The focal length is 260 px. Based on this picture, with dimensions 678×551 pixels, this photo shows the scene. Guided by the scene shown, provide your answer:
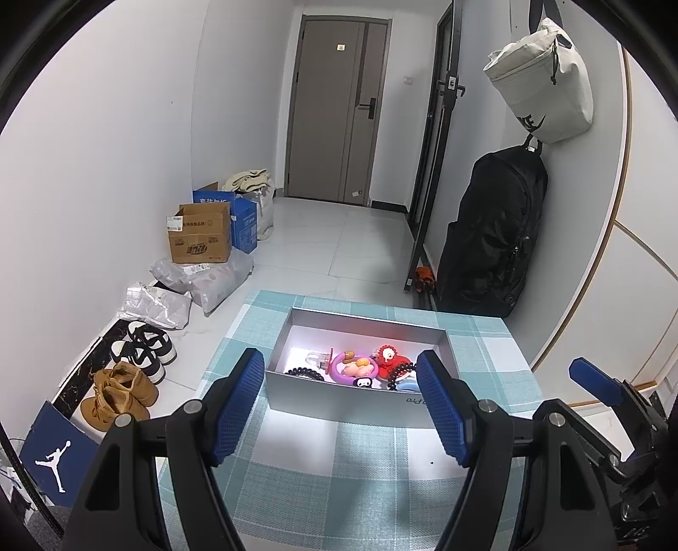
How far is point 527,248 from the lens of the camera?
44.8cm

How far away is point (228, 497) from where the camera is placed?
0.152 metres

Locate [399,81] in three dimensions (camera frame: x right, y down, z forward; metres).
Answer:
(0.553, -1.870, 1.753)

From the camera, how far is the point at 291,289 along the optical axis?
3.854ft

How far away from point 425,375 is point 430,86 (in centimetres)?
260.5

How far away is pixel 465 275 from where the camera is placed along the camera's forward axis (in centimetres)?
56.3

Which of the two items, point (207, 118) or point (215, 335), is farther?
point (207, 118)

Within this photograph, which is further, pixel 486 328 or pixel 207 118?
pixel 207 118

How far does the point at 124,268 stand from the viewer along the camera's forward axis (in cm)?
74.8

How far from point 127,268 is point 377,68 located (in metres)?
2.436

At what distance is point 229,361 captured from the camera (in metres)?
0.280

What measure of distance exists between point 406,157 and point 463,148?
4.342 ft

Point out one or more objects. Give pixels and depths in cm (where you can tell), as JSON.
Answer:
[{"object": "closed door", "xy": [334, 110], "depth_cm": 199.7}, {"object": "black bead bracelet", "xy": [306, 374]}, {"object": "checked tablecloth", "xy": [339, 457], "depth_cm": 20.4}, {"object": "black backpack", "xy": [495, 228], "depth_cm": 46.0}, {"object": "grey open box", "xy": [351, 403], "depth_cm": 21.8}]

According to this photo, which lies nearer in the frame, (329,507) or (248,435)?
(329,507)

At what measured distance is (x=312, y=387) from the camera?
211 millimetres

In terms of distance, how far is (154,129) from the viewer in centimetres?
69.7

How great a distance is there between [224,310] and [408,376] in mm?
892

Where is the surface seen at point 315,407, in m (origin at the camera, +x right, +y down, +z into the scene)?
(-0.021, 0.111, 0.227)
